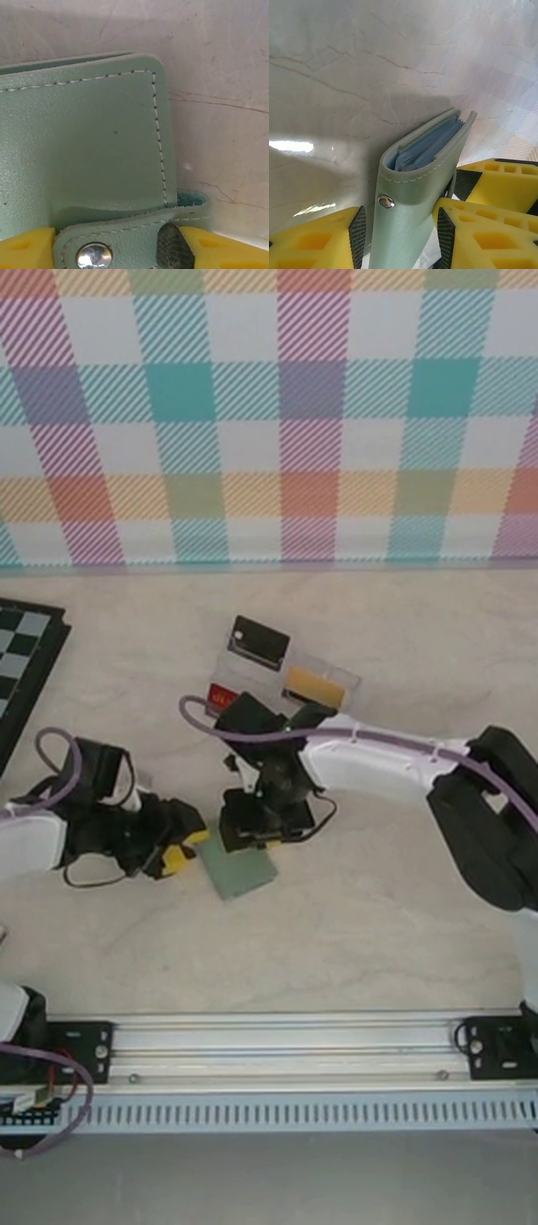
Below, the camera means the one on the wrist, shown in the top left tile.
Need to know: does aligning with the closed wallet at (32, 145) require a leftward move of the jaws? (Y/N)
Y
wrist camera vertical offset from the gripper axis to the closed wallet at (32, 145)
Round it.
up by 1 inch
